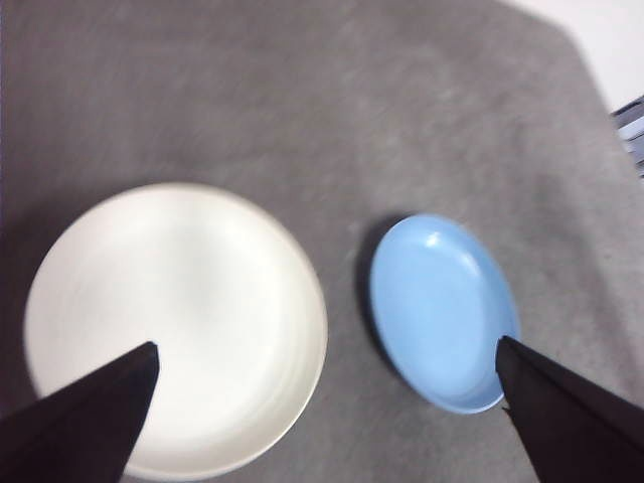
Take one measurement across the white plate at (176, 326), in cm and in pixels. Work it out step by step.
True span ≈ 20.0 cm
Opposite edges: (69, 228), (290, 428)
Span in the image = √((290 − 69)² + (428 − 228)²) = 298 px
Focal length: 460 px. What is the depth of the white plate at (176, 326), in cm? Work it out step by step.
Distance from the camera = focal length × true span ÷ span in the image = 460 × 20.0 ÷ 298 = 30.9 cm
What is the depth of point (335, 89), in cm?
52.4
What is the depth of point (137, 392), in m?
0.110
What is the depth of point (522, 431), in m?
0.109
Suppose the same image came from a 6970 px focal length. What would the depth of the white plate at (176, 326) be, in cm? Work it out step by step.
Distance from the camera = focal length × true span ÷ span in the image = 6970 × 20.0 ÷ 298 = 467.8 cm
